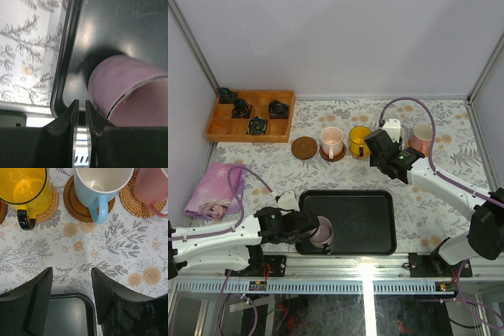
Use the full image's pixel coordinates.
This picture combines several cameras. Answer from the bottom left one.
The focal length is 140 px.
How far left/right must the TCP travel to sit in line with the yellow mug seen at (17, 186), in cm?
left: 11.1
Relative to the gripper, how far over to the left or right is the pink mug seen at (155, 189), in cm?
right: 13.5
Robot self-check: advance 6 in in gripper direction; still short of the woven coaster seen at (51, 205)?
Yes
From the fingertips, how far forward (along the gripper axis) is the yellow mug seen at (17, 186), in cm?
19.6
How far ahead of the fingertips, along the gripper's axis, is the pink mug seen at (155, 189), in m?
0.142
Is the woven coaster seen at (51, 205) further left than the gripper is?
Yes
